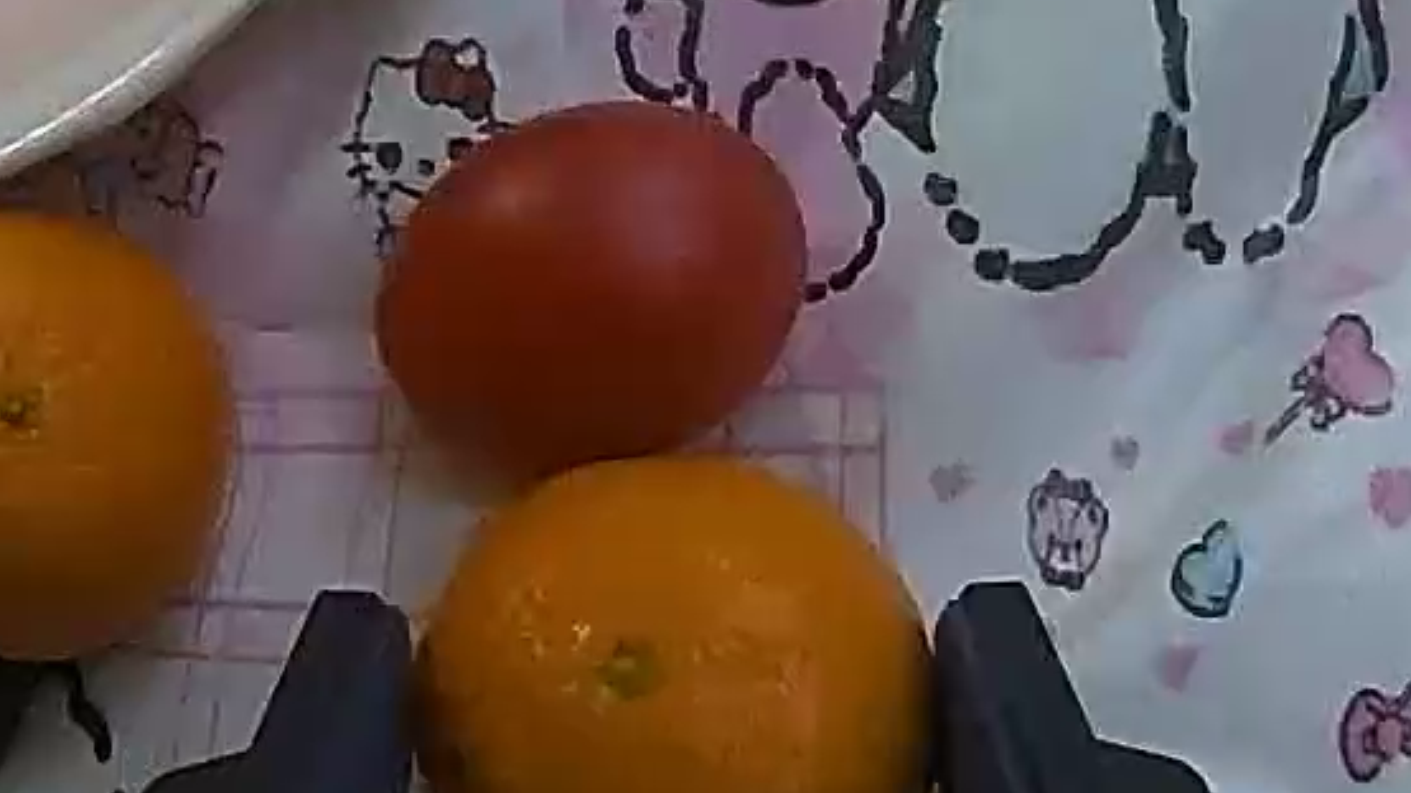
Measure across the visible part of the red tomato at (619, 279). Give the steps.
Actual span ~ 3.8 cm
Endpoints: (375, 334), (804, 239)
Span in the image = sqrt((804 - 375)**2 + (334 - 239)**2) = 439 px
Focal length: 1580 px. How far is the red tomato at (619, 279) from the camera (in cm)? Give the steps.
Depth = focal length * actual span / span in the image = 1580 * 3.8 / 439 = 13.7 cm
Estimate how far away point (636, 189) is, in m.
0.130
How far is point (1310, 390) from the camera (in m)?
0.132
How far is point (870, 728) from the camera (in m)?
0.111
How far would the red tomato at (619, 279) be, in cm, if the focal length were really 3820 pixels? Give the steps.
Depth = focal length * actual span / span in the image = 3820 * 3.8 / 439 = 33.1 cm
